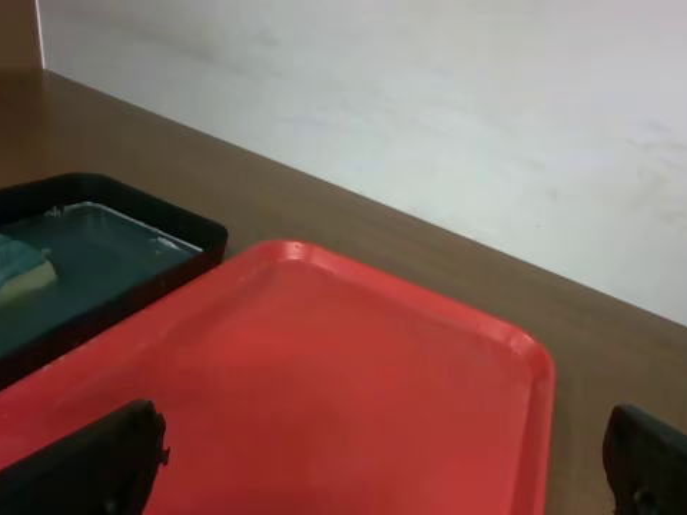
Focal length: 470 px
**Could you check which is nearer to the camera, the spot at (566,126) or the spot at (82,99)?**
the spot at (566,126)

**Checking: how far is the spot at (488,279) from the spot at (319,482) (metres)?**
0.341 metres

**From the viewpoint of this shot, is the spot at (498,35) under 1 metre away? (Y/N)**
Y

**distance the spot at (82,99) and the spot at (566,126)
Answer in metres.**
0.787 metres

**Quick one: depth of the spot at (319,482) (metres)?**
0.273 metres

